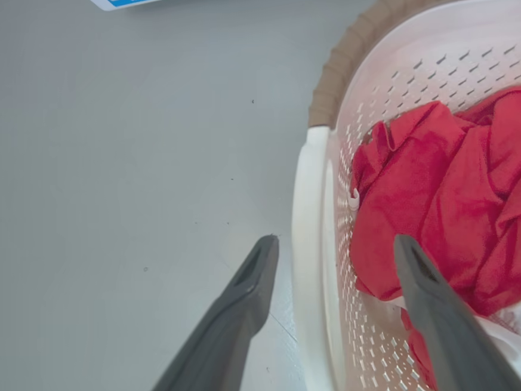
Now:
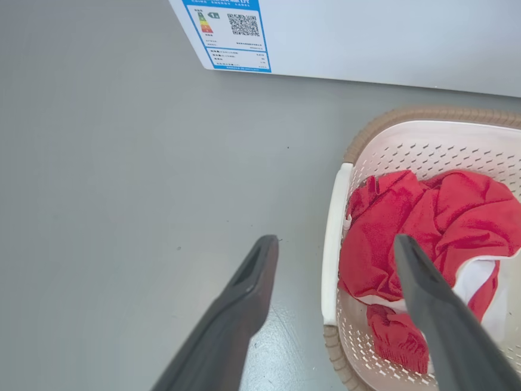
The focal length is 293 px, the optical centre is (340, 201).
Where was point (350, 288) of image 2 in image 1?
[372, 290]
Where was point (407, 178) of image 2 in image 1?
[435, 114]
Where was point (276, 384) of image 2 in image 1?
out of view
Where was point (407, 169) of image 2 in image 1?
[434, 101]
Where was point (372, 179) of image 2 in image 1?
[380, 127]
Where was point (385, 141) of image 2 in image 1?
[391, 62]
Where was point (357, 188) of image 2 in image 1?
[360, 147]
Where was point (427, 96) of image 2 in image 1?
out of view
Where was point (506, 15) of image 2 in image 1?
out of view
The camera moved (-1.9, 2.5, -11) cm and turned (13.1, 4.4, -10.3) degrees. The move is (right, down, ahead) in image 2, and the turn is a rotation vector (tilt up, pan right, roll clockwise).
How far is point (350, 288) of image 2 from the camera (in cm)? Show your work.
Same point in image 1: (372, 290)
Lens distortion: small
Corrected for the turn = (372, 290) rotated by (-13.1, -4.4, 10.3) degrees = (327, 372)
Parallax in y = 372 - 288 = 84 px
Pixels from centre = 372 - 201 = 171 px
Depth = (focal length · move down - pixels from centre · move ahead) / parallax = (293 · 2.5 - 171 · (-11)) / 84 = (732.5 - (-1881)) / 84 = 2613.5 / 84 = 31.1 cm
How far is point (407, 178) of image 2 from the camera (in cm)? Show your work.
Same point in image 1: (435, 114)
Lens distortion: small
Corrected for the turn = (435, 114) rotated by (-13.1, -4.4, 10.3) degrees = (415, 199)
Parallax in y = 199 - 178 = 21 px
Pixels from centre = 199 - 201 = -2 px
Depth = (focal length · move down - pixels from centre · move ahead) / parallax = (293 · 2.5 - (-2) · (-11)) / 21 = (732.5 - 22) / 21 = 710.5 / 21 = 33.8 cm
